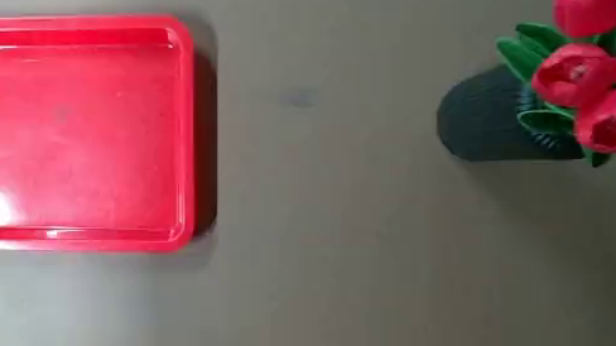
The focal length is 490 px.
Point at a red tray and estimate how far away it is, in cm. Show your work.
Pixel: (54, 121)
Edge pixels: (51, 18), (51, 249)
Apparent span = 249 - 18 = 231 px
Physical span ≈ 26.1 cm
Distance = focal length * physical span / apparent span = 490 * 26.1 / 231 = 55.4 cm
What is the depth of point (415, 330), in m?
0.60
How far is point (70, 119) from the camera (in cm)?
58.4
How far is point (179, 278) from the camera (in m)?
0.61
